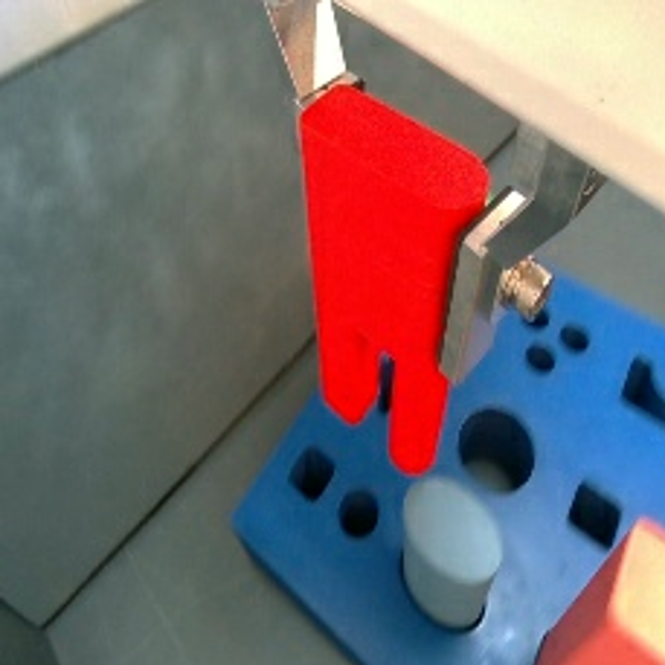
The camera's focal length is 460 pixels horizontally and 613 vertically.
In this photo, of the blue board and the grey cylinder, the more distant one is the blue board.
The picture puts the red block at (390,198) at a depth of 11.1 cm.
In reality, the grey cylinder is 4.0 cm wide.
